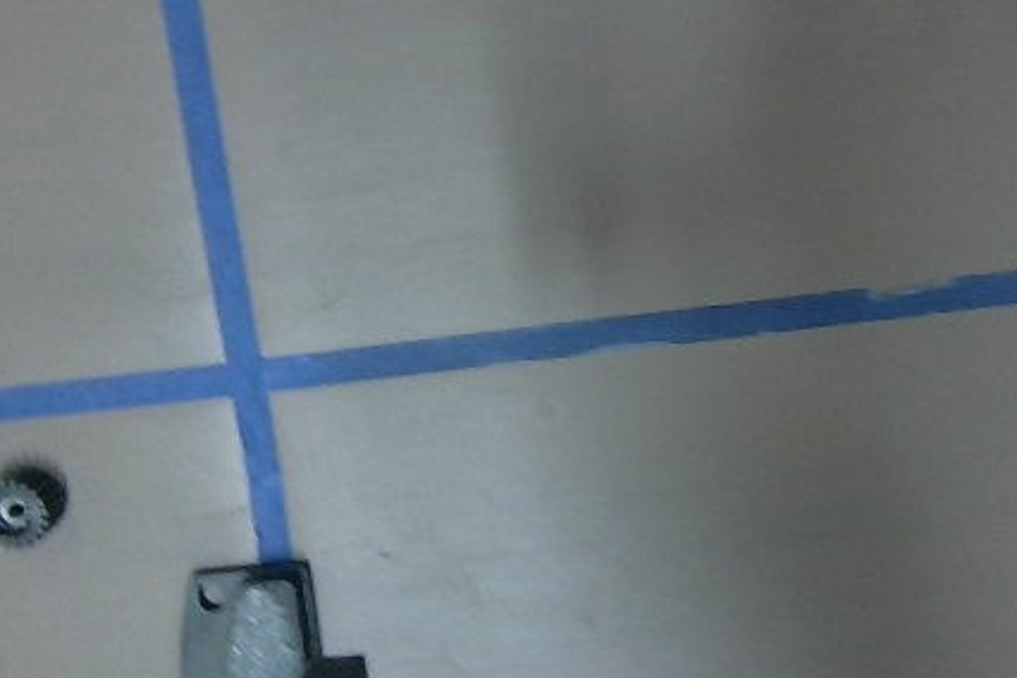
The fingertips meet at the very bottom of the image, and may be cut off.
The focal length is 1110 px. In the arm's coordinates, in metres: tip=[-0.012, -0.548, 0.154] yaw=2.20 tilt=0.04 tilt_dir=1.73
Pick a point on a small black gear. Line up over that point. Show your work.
Small black gear: at (22, 504)
Going straight down, the gripper lands at: (645, 406)
Gap right in the image ≈ -0.176 m
Gap up in the image ≈ -0.022 m
Image right, in the arm's axes = (cos(yaw), sin(yaw)) = (cos(2.20), sin(2.20)) = (-0.589, 0.808)
Image up, in the arm's axes = (-sin(yaw), cos(yaw)) = (-0.808, -0.589)
Move = gap right × image right + gap up × image up = -0.176 × (-0.589, 0.808) + (-0.022) × (-0.808, -0.589) = (0.121, -0.129) m
New position = tip + move = (-0.012, -0.548) + (0.121, -0.129) = (0.109, -0.677) m
Distance to move = √(0.121² + (-0.129)²) = 0.177 m
Lined up already (within 0.02 m)? 0.177 ≥ 0.02, so no
